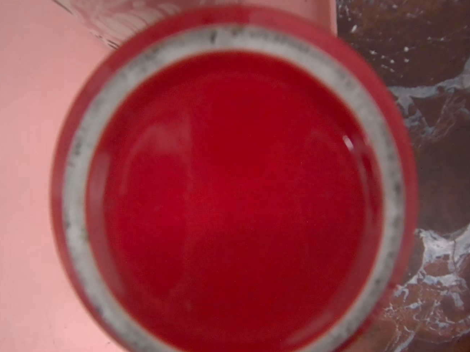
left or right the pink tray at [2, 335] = left
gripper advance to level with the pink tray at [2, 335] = 3 centimeters
